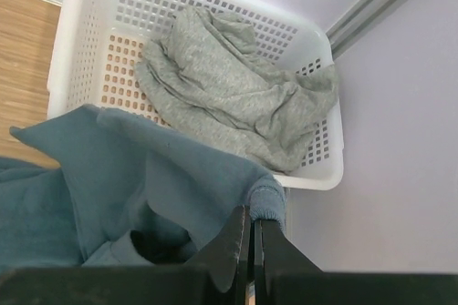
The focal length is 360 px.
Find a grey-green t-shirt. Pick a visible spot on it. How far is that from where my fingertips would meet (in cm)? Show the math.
Where the fingertips would meet: pixel (252, 215), depth ≈ 14.9 cm
Grey-green t-shirt: pixel (231, 91), depth ≈ 46.4 cm
Ahead = object depth − fingertip depth = 46.4 − 14.9 = 31.5 cm
Right of the fingertips ≈ -3.4 cm
Down from the fingertips ≈ -12.3 cm
Distance = √(ahead² + right² + down²) = √(31.5² + (-3.4)² + (-12.3)²) = 34.0 cm
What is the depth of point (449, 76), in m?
0.38
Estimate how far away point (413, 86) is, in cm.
42.1
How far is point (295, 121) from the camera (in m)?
0.49
